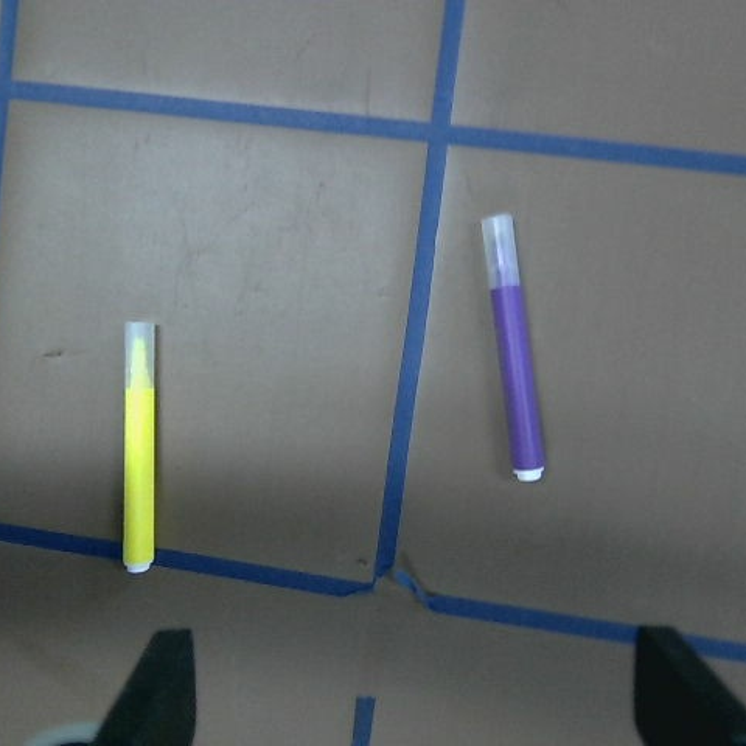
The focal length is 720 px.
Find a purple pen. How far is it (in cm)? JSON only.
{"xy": [515, 350], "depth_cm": 36.1}
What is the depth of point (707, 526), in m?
0.364
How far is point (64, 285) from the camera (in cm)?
39.1
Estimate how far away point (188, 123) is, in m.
0.381
